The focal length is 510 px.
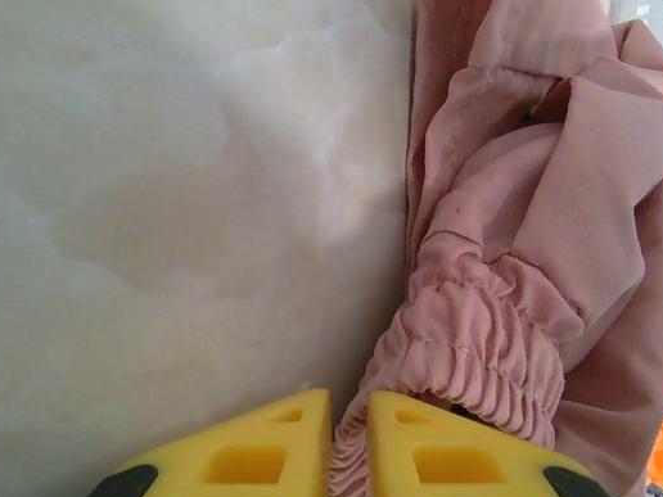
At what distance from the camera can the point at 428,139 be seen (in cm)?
12.2

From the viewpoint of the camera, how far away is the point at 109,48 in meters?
0.061

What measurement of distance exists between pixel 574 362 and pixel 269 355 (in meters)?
0.087

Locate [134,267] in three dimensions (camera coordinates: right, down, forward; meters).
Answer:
(-0.026, 0.003, 0.069)

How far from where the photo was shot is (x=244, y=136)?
8.1cm

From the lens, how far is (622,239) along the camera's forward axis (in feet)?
0.374

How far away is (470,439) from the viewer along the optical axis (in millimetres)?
72

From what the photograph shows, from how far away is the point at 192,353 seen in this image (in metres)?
0.079

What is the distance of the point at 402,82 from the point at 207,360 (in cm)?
7.9

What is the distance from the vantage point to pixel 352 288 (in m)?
0.115

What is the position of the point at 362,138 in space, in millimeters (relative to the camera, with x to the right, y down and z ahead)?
(7, -24, 109)

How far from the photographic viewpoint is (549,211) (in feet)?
0.369

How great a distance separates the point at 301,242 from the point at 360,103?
34 mm

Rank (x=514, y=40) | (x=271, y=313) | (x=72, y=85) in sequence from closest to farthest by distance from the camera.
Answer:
(x=72, y=85) < (x=271, y=313) < (x=514, y=40)

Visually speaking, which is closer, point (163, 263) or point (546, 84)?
point (163, 263)

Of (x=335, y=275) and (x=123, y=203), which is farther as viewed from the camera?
(x=335, y=275)

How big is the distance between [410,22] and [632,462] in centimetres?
12.0

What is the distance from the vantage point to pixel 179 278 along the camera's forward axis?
75mm

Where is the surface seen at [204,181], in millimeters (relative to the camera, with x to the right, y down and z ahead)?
(-19, -10, 76)

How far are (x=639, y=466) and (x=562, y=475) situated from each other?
78mm

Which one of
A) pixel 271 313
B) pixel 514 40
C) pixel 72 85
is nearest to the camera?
pixel 72 85

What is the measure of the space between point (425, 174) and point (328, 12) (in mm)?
46

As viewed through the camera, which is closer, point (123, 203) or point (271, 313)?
point (123, 203)
